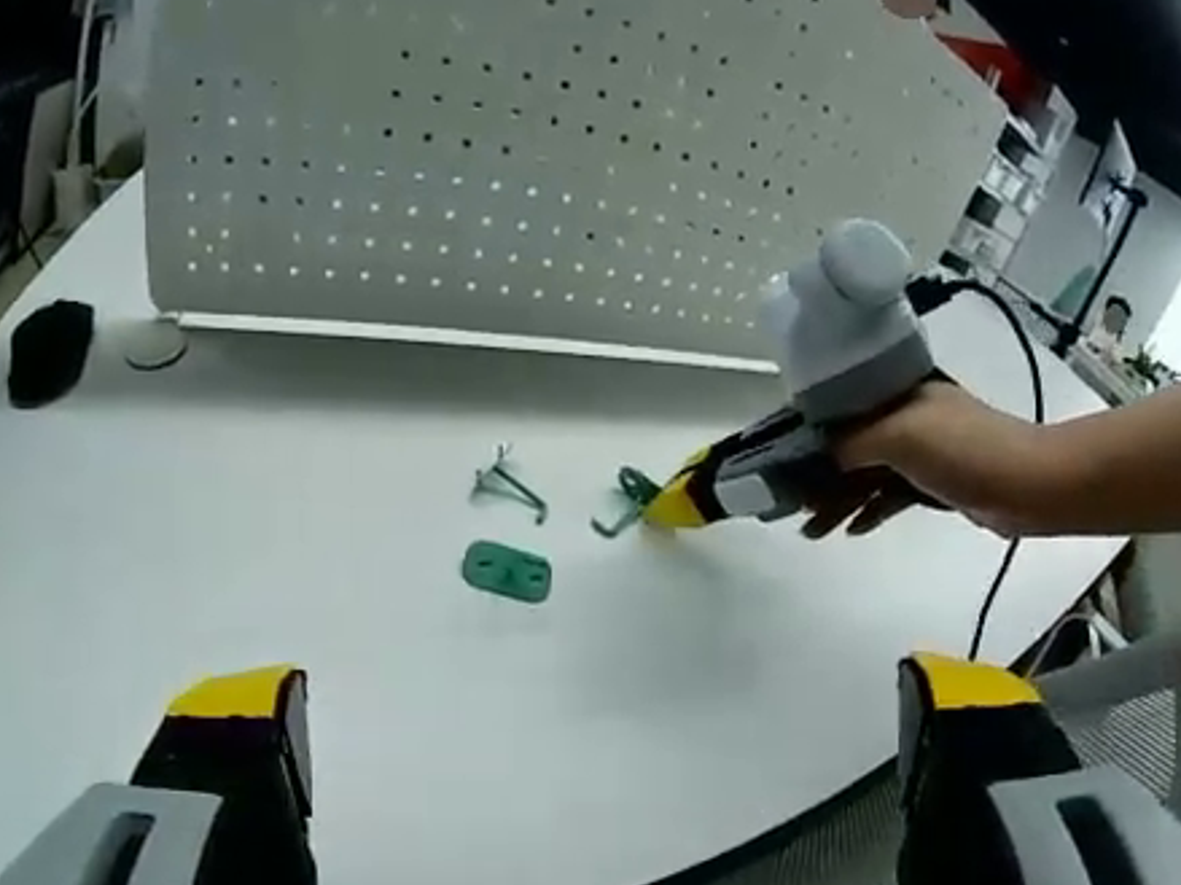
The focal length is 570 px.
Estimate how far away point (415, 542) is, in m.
0.276
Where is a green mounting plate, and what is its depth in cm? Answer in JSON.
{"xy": [507, 574], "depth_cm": 27.1}
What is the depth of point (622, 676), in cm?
25.1
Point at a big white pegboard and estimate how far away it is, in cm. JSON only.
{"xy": [574, 111], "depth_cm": 33.6}
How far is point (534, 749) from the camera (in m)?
0.209
